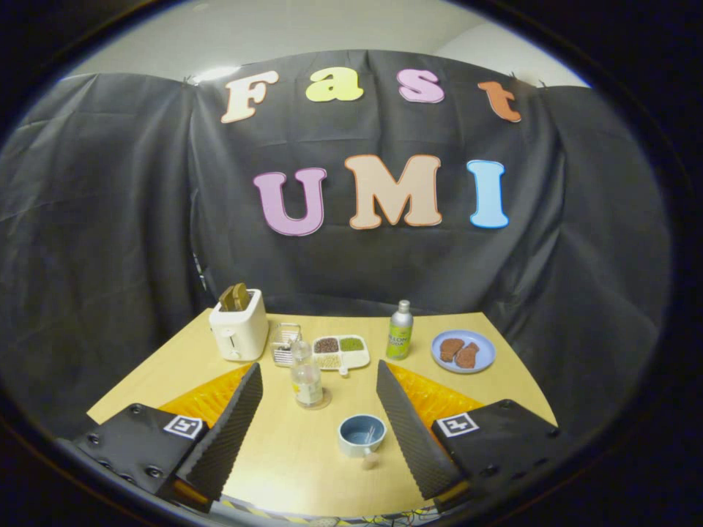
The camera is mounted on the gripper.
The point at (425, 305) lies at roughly 96.6 cm from the camera.
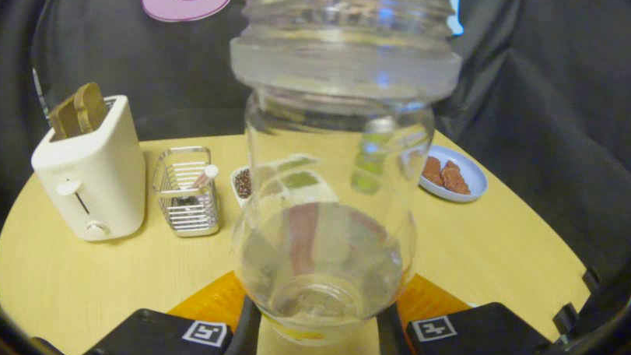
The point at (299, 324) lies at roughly 8.5 cm from the camera.
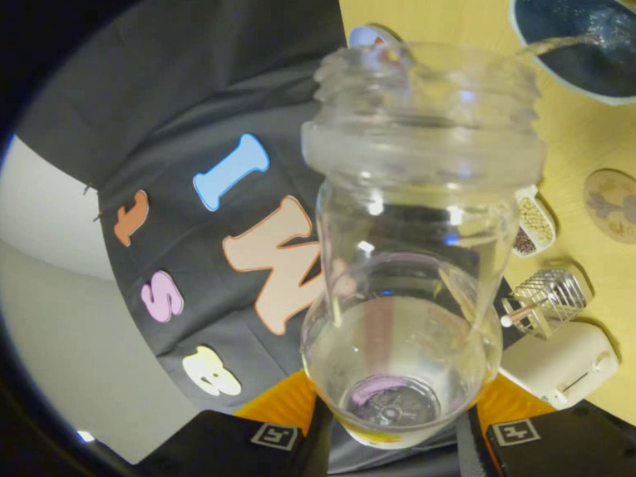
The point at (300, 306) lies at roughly 79.0 cm from the camera.
